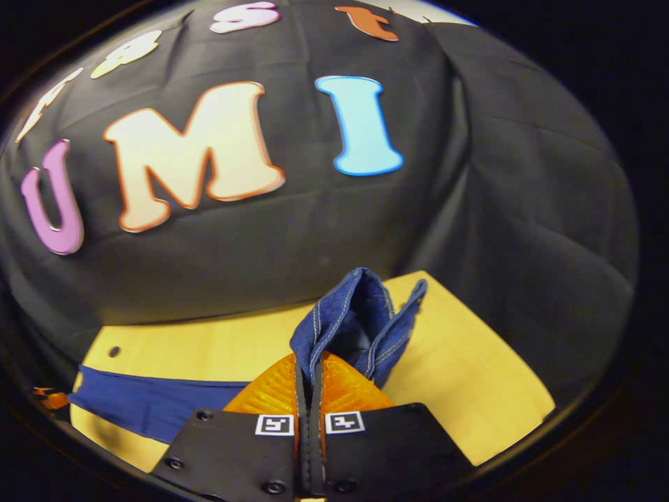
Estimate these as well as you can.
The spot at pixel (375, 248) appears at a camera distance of 0.493 m.
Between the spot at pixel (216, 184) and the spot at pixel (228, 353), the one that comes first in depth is the spot at pixel (216, 184).
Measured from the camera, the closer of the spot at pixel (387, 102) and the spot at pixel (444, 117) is the spot at pixel (387, 102).
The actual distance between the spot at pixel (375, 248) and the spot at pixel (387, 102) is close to 0.357 m.
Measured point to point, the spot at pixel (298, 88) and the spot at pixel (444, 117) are 0.356 m apart.
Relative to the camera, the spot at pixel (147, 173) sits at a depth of 0.252 m.
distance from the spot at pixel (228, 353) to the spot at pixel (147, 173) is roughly 0.416 m
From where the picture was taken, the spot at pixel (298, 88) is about 0.273 m away.
